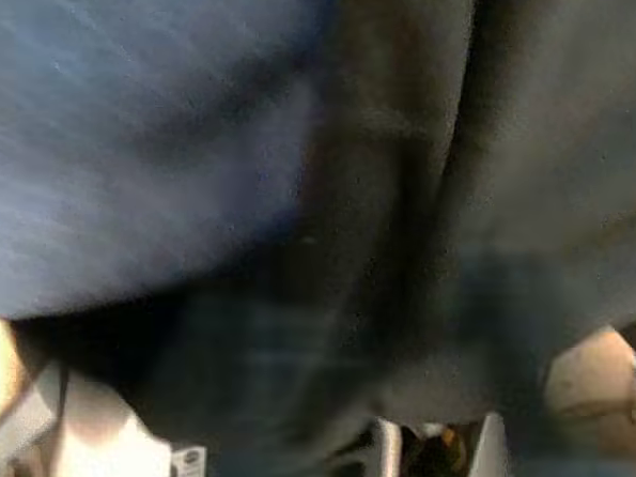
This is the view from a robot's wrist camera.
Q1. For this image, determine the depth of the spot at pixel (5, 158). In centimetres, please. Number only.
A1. 10.8

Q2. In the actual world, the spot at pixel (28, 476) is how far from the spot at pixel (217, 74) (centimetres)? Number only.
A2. 51.5

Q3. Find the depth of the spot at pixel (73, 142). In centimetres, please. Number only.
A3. 10.9

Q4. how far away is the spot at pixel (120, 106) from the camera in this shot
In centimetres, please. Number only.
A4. 10.5

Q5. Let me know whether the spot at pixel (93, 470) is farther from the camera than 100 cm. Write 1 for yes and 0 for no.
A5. 0

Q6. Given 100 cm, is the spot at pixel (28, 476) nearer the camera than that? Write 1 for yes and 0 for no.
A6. 1

